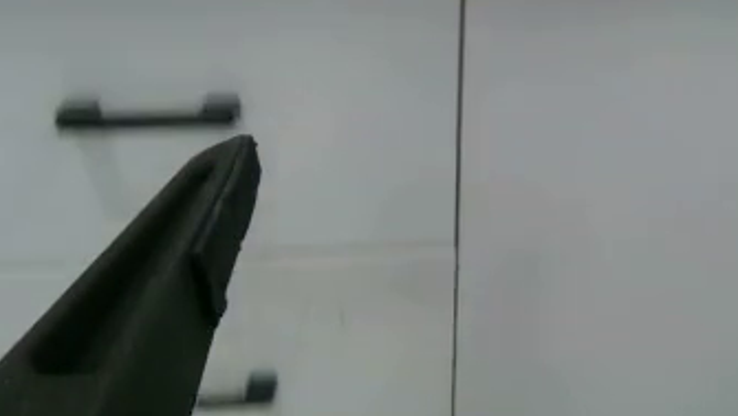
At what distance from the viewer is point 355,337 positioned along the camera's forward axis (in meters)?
0.549

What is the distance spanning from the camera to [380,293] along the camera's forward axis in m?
0.530

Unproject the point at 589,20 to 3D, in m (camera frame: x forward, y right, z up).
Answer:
(0.434, 0.138, 0.118)

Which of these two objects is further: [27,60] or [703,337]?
[703,337]

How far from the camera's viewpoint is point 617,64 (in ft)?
1.470

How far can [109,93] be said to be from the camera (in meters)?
0.464

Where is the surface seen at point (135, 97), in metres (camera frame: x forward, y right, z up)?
(0.466, -0.139, 0.067)

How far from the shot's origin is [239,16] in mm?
439

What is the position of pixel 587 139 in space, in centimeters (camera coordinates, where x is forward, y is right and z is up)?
(47.4, 14.9, 4.7)

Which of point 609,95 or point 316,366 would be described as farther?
point 316,366

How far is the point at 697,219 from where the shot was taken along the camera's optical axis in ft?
1.661

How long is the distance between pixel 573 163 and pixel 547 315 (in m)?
0.130

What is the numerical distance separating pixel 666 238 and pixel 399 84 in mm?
234

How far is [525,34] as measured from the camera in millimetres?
439

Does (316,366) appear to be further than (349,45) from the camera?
Yes

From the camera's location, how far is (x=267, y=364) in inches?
21.96

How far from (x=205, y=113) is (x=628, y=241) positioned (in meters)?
0.306

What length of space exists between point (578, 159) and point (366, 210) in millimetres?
149

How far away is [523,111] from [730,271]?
0.225m

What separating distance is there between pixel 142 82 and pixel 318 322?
0.672 ft

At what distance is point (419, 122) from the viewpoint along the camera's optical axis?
1.535ft
